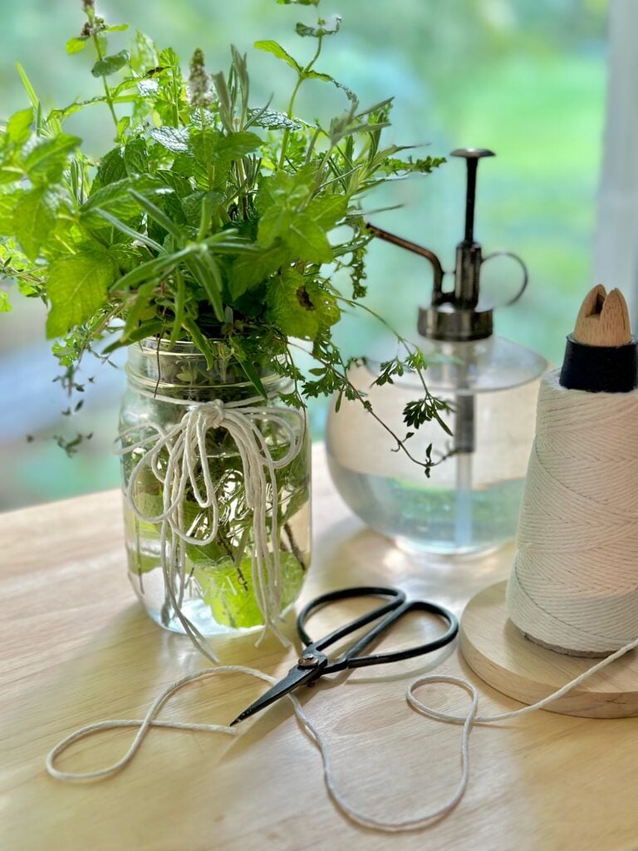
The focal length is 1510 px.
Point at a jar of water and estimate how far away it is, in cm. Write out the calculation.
Pixel: (473, 418)
Endpoints: (422, 547), (490, 152)
Size in pixels = √((490 − 422)² + (547 − 152)²) = 401 px
Actual size ≈ 19.1 cm
Depth = focal length × actual size / size in pixels = 1510 × 19.1 / 401 = 71.9 cm
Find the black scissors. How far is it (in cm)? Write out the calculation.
Pixel: (351, 655)
Endpoints: (231, 725), (441, 606)
Size in pixels = √((441 − 231)² + (725 − 606)²) = 241 px
Actual size ≈ 10.4 cm
Depth = focal length × actual size / size in pixels = 1510 × 10.4 / 241 = 65.2 cm
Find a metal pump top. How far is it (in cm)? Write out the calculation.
Pixel: (466, 273)
Endpoints: (454, 341), (464, 148)
Size in pixels = √((464 − 454)² + (341 − 148)²) = 193 px
Actual size ≈ 8.8 cm
Depth = focal length × actual size / size in pixels = 1510 × 8.8 / 193 = 68.8 cm
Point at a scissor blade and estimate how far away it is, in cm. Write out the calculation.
Pixel: (279, 690)
Endpoints: (231, 723), (316, 668)
Size in pixels = √((316 − 231)² + (723 − 668)²) = 101 px
Actual size ≈ 4.1 cm
Depth = focal length × actual size / size in pixels = 1510 × 4.1 / 101 = 61.3 cm
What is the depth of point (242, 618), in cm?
65.3
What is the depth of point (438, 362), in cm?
71.2
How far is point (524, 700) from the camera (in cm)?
61.6
